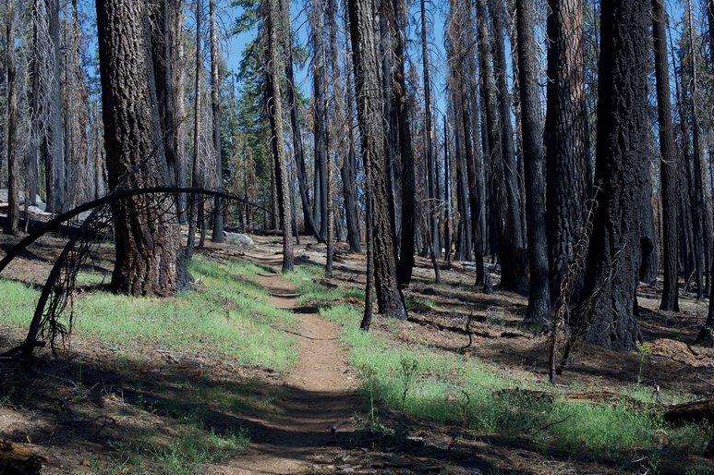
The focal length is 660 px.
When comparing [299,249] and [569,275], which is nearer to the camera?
[569,275]

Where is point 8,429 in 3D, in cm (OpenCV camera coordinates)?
(-277, 152, 523)

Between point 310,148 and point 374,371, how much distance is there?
5595cm

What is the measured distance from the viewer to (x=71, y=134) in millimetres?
24918

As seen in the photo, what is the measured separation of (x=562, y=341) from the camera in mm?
10344

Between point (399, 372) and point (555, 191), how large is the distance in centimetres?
623

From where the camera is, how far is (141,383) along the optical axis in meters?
7.45

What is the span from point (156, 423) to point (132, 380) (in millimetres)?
1314

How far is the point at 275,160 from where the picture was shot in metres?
23.6

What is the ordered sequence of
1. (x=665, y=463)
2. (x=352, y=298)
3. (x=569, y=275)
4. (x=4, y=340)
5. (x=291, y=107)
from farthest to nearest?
(x=291, y=107)
(x=352, y=298)
(x=569, y=275)
(x=4, y=340)
(x=665, y=463)

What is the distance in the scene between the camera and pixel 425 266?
1334 inches

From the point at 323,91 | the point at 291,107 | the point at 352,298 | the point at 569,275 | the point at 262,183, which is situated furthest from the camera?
the point at 262,183

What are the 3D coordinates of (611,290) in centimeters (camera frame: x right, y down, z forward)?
(434, 90, 1114)

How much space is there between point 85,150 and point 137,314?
91.5 ft

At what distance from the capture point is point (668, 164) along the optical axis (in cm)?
1887

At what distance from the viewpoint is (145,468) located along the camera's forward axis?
5.26m

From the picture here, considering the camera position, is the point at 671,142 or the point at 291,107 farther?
the point at 291,107

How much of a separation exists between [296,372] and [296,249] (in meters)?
25.9

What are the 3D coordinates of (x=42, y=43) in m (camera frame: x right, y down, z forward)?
(-5.44, -3.36, 11.42)

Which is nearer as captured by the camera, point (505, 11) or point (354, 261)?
point (505, 11)

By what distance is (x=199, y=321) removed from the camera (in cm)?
1094

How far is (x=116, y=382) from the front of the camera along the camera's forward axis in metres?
7.25

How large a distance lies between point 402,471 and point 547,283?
10747 mm
